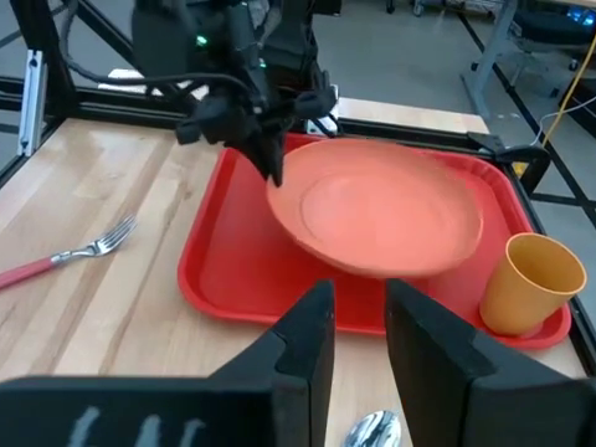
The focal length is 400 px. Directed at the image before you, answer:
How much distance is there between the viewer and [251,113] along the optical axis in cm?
39.5

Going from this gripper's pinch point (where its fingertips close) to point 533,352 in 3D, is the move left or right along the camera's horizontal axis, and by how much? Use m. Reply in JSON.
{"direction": "right", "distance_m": 0.237}

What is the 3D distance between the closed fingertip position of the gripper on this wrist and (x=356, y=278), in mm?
372

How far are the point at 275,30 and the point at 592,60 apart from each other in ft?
12.40

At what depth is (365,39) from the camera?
11.086ft

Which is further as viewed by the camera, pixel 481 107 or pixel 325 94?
pixel 481 107

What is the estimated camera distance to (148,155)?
612 mm

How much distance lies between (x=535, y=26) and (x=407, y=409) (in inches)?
128.32

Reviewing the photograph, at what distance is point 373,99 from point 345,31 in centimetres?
120.3

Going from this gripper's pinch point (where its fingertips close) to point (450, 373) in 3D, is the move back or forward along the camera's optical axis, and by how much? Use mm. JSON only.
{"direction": "back", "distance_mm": 46}

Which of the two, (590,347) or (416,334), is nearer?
(416,334)

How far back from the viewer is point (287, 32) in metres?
0.55

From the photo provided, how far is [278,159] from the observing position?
45.9cm

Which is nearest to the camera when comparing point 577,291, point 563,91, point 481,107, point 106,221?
point 577,291

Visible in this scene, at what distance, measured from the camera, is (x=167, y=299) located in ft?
1.43

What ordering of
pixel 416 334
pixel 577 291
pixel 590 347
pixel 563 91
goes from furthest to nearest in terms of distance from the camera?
1. pixel 563 91
2. pixel 590 347
3. pixel 577 291
4. pixel 416 334

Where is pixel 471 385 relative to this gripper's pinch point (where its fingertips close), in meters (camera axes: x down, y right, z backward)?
(0.004, 0.009, 0.053)

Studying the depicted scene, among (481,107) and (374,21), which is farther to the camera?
(374,21)

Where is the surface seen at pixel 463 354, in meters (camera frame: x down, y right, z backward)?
(0.021, 0.027, -0.063)

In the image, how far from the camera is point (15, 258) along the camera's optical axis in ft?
1.51

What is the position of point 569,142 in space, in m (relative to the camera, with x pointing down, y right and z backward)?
(-0.495, 1.651, -2.348)

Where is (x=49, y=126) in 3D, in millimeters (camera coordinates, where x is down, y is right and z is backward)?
(-153, -390, -644)

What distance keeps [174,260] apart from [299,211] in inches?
6.23

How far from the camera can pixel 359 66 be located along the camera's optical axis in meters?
2.96

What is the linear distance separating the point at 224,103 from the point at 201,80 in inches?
1.16

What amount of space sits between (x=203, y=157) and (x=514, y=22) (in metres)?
2.89

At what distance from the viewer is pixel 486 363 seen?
6.0cm
